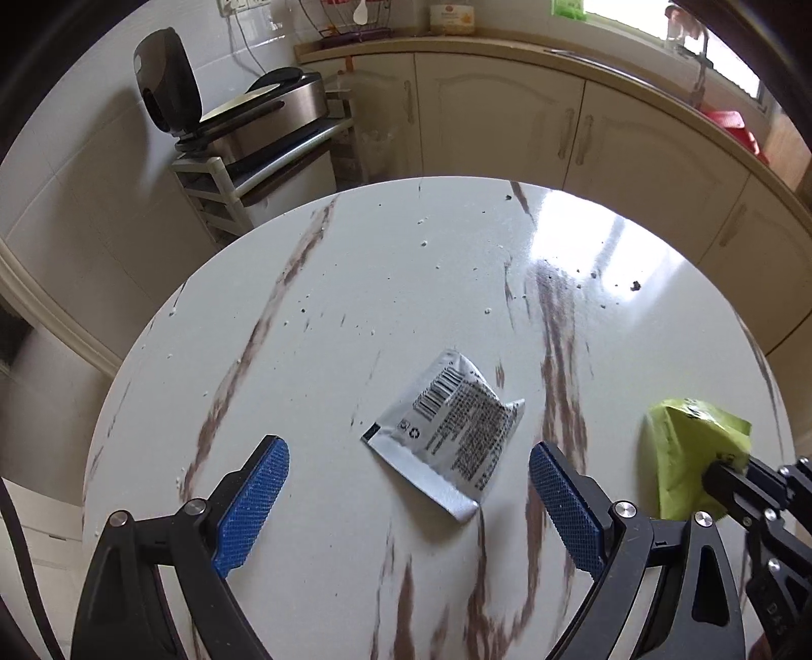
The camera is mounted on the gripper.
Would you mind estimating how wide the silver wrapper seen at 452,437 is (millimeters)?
About 48 millimeters.
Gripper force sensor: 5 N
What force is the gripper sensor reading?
The gripper force sensor reads 5 N.
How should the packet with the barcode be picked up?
Gently, by pinching its sides.
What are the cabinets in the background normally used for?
They are normally used for storing kitchen items.
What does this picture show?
A robot gripper with blue pads is over a round white table with brown streaks, where a silver packet lies and another gripper holds a green packet, with kitchen cabinets behind.
